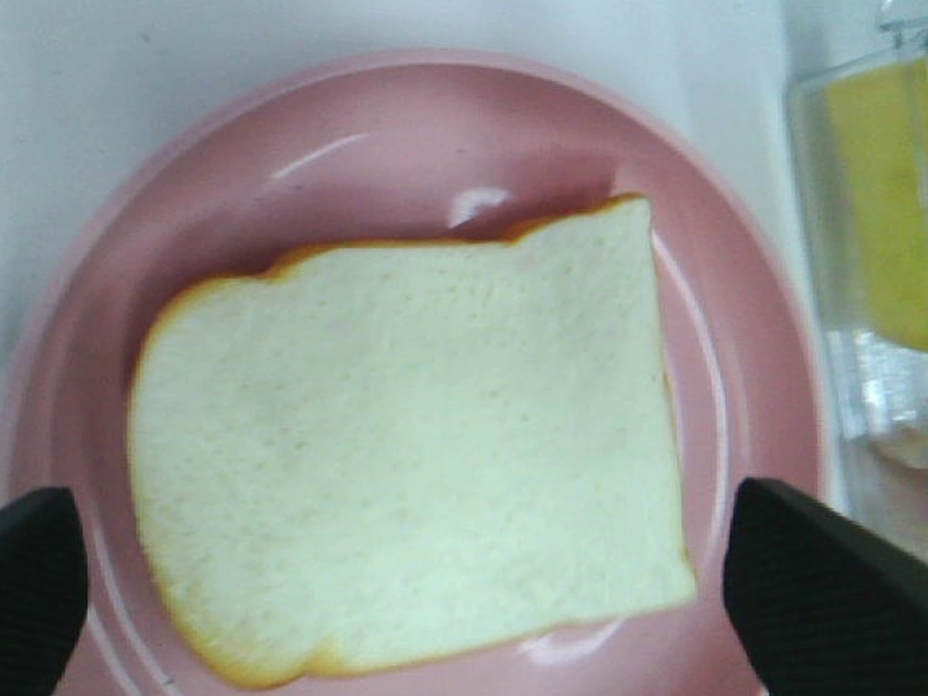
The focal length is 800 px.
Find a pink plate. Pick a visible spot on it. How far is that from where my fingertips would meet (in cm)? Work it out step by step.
Where the fingertips would meet: at (405, 540), depth ≈ 12.1 cm
Pink plate: at (403, 145), depth ≈ 19.4 cm
Forward = object depth − fingertip depth = 19.4 − 12.1 = 7.3 cm
Right of the fingertips ≈ -0.1 cm
Down from the fingertips ≈ -7.6 cm
Total distance = √(forward² + right² + down²) = √(7.3² + (-0.1)² + (-7.6)²) = 10.5 cm
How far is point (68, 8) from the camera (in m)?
0.176
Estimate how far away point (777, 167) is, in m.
0.248
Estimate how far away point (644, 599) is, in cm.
20.5
